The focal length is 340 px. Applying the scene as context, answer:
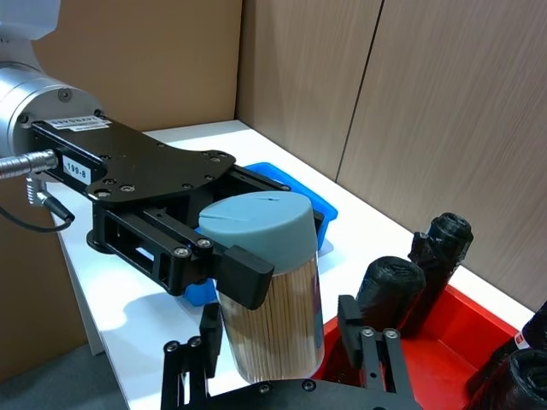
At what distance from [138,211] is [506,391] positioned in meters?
0.233

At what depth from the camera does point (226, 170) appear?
17.9cm

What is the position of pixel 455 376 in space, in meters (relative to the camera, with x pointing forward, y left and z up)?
(0.368, -0.203, -0.189)

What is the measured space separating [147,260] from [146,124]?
2.449ft

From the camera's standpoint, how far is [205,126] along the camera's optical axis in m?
0.873

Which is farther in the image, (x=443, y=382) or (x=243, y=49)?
(x=243, y=49)

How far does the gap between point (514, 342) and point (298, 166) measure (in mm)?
523

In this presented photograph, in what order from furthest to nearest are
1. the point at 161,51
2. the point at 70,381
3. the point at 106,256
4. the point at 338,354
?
the point at 70,381 → the point at 161,51 → the point at 106,256 → the point at 338,354

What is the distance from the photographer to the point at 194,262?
0.390ft

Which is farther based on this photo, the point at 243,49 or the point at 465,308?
the point at 243,49

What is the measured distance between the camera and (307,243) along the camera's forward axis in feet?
0.456

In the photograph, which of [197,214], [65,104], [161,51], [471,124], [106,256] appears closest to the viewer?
[197,214]

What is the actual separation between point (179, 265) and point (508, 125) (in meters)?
0.491

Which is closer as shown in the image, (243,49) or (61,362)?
(243,49)

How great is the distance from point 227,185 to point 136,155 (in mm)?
48

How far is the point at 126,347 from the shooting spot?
0.348 m

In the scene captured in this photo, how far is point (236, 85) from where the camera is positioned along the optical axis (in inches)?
34.98

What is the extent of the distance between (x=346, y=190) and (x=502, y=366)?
50.4cm

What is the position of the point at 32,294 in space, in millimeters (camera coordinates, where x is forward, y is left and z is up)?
(798, 572, -213)

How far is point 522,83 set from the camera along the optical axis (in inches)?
16.47

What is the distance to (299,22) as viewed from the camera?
0.676 meters

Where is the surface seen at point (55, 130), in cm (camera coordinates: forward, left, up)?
(16.7, 10.8, 3.8)

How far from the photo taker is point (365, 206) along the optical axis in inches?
25.76
